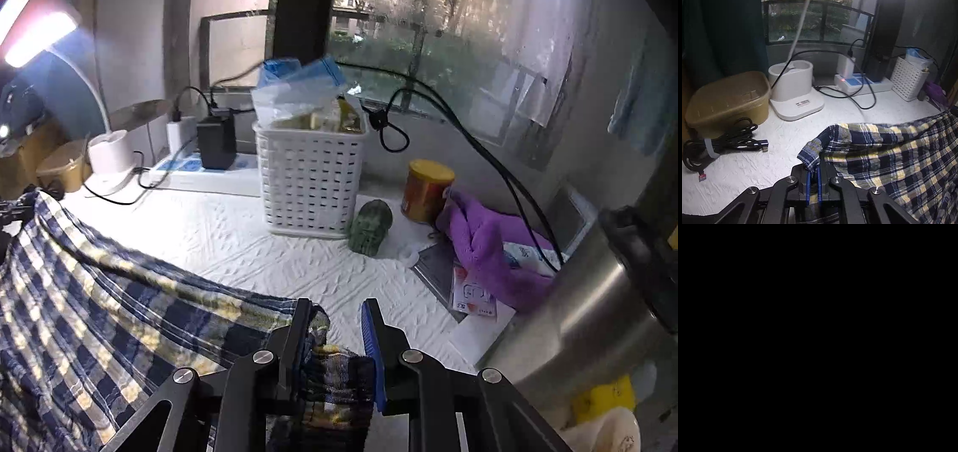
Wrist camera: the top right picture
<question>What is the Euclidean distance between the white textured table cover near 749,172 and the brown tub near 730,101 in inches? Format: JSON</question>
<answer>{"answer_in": 4.4}</answer>
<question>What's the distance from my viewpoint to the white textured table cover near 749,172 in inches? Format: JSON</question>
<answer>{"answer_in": 5.7}</answer>
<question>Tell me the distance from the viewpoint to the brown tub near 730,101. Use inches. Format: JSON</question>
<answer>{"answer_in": 6.4}</answer>
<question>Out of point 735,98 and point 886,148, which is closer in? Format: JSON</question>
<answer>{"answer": "point 886,148"}</answer>
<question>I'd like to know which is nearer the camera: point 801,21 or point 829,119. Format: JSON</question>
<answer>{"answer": "point 801,21"}</answer>
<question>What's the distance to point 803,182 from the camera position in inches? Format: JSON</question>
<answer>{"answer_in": 3.0}</answer>
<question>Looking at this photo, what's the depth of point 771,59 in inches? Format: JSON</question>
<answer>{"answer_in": 9.1}</answer>
